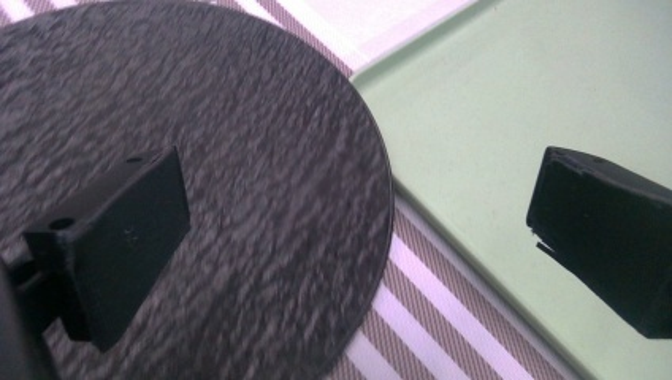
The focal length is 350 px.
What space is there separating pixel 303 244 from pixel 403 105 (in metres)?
0.109

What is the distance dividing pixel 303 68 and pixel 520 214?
0.142m

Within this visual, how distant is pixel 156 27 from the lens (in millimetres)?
179

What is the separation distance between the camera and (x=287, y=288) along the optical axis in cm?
14.2

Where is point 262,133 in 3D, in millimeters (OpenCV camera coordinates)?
(-37, -28, 173)

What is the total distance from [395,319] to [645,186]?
0.113 m

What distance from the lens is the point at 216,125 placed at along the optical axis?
171 millimetres

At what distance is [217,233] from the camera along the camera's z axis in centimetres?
15.2

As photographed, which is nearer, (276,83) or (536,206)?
(536,206)

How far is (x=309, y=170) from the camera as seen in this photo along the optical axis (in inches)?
6.54

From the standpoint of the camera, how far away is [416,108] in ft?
0.682

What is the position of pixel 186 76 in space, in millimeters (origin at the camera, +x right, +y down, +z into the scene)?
(-77, -58, 176)

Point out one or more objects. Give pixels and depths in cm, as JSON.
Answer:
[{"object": "tray", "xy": [541, 87], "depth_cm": 23.1}, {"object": "round mat", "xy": [240, 151], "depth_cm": 16.8}]

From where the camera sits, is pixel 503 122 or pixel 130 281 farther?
pixel 503 122

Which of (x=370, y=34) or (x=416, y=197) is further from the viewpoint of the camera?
(x=370, y=34)

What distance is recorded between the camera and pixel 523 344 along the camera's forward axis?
162mm

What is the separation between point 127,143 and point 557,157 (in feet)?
0.561

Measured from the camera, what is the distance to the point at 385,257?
14.5 cm
